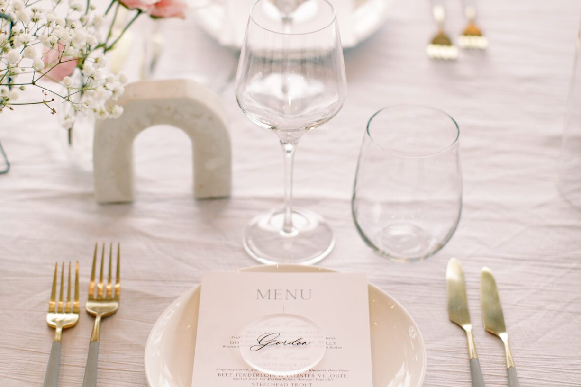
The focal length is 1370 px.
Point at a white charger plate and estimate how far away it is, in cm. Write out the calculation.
Pixel: (385, 359)
Endpoints: (144, 365), (423, 365)
Apparent size = 423 − 144 = 279 px
Actual size ≈ 20.6 cm
Depth = focal length × actual size / apparent size = 1370 × 20.6 / 279 = 101.2 cm
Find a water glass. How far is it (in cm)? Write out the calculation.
Pixel: (409, 183)
Endpoints: (401, 260), (414, 107)
Apparent size = √((414 − 401)² + (260 − 107)²) = 154 px
Actual size ≈ 12.5 cm
Depth = focal length × actual size / apparent size = 1370 × 12.5 / 154 = 111.2 cm
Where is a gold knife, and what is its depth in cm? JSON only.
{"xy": [475, 368], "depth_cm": 102.3}
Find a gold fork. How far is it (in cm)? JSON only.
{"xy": [99, 311], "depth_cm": 107.8}
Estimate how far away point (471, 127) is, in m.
1.295
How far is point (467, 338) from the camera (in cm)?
105.4
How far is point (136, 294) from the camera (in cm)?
110.2
